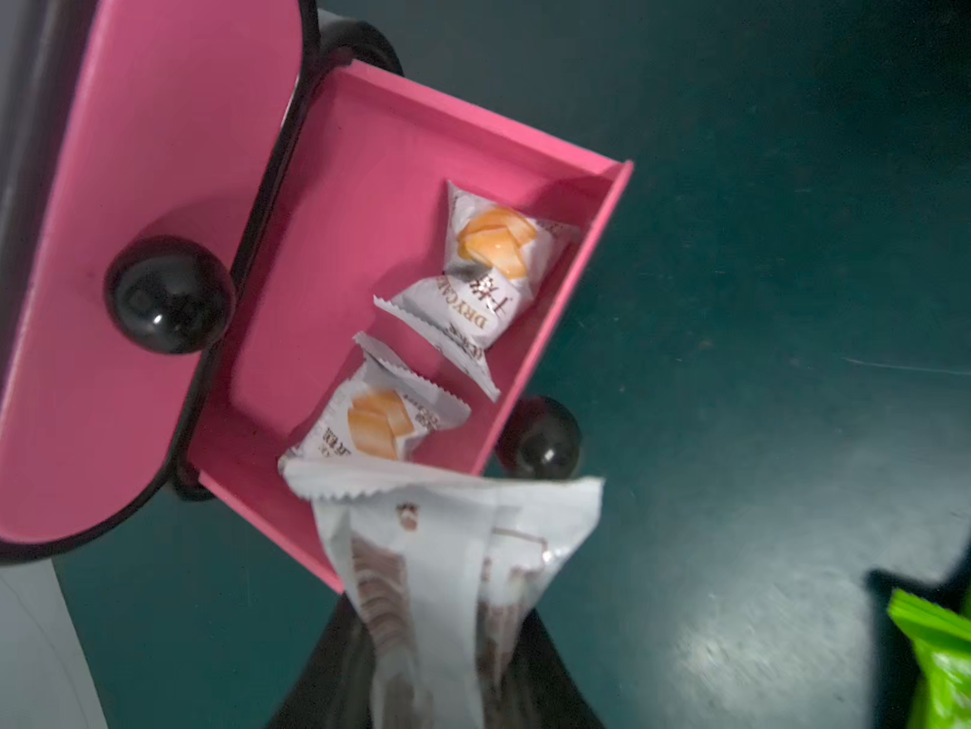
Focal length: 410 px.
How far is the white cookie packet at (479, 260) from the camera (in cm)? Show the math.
Physical size ≈ 5.2 cm
Endpoints: (437, 347), (507, 206)
Apparent size = √((507 - 437)² + (347 - 206)²) = 157 px
Distance from the camera = focal length · physical size / apparent size = 410 · 5.2 / 157 = 13.6 cm
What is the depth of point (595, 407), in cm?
20.8
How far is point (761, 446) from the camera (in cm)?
18.0
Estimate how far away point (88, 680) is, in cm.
40.6
